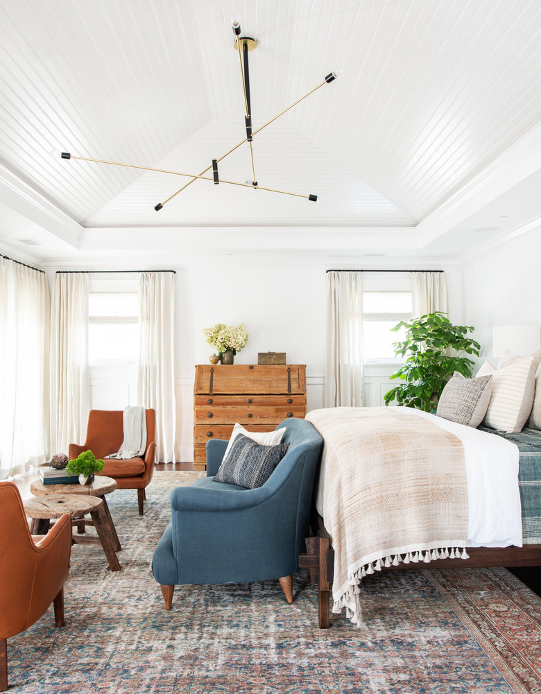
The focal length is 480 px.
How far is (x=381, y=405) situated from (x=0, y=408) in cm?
453

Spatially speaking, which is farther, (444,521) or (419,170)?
(419,170)

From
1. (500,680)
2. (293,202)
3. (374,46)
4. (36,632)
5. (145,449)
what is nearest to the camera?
(500,680)

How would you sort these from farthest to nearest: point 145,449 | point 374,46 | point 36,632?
point 145,449, point 374,46, point 36,632

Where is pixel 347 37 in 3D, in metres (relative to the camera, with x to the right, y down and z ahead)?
(0.56, -2.26, 3.46)

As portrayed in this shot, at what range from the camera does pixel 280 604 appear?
8.14ft

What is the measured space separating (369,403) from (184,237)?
10.4 ft

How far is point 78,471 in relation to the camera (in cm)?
324

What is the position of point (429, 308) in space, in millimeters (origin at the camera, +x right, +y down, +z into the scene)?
(2085, -509, 6227)

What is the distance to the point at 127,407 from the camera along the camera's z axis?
453cm

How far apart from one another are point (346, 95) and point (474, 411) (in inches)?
112

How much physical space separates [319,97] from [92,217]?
295 centimetres

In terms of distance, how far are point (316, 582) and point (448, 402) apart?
5.56ft

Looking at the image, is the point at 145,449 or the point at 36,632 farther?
the point at 145,449

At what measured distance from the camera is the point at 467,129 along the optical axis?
3.68 meters

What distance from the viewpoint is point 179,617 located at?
2352 mm

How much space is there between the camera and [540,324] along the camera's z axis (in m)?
4.57

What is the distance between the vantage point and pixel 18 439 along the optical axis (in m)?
5.46

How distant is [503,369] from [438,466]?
1.29m

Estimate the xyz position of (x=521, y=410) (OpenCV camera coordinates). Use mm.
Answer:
(1572, 395, 2973)

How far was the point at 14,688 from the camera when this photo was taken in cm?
184

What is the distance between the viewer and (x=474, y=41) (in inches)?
118

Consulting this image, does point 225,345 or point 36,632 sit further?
point 225,345
